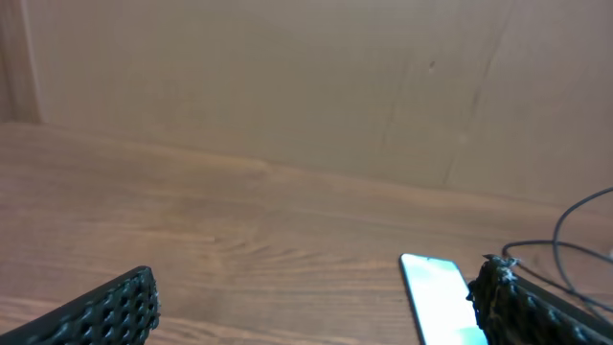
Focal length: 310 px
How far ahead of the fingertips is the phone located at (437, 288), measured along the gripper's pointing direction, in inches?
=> 7.7 inches.
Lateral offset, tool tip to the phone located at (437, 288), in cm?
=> Just about 15.3 centimetres right.
